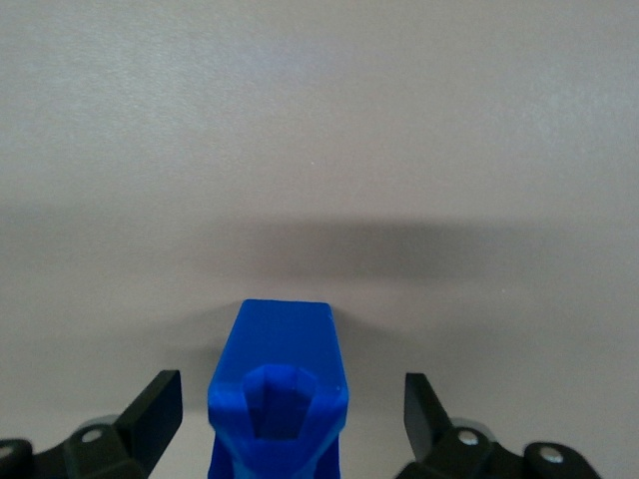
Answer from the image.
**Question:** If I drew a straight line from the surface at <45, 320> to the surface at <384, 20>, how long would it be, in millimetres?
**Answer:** The distance is about 222 mm.

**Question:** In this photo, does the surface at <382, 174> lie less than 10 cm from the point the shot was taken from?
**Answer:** No

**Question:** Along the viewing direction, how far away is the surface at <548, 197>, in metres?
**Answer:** I'd estimate 0.198 m.

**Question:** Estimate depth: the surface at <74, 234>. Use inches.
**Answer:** Its depth is about 7.3 in.

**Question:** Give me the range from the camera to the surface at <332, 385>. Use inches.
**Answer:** It's 4.9 in away.

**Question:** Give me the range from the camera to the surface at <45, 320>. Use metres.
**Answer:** Close to 0.193 m.

